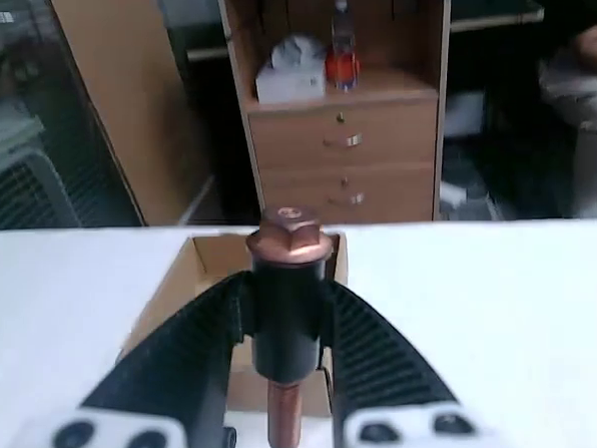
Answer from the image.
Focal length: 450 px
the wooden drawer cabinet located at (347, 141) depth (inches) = 49.1
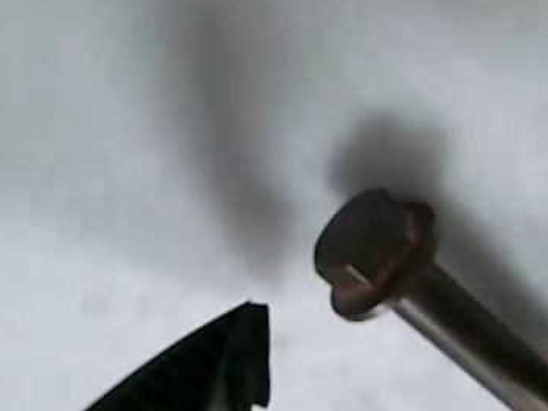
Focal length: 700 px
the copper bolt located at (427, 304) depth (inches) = 4.2
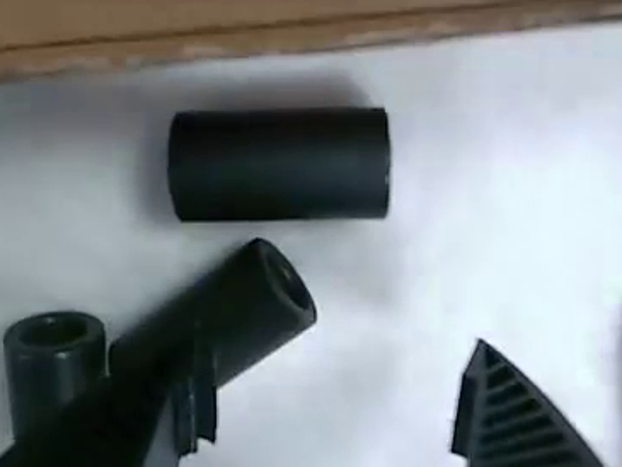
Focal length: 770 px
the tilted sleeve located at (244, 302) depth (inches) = 5.3
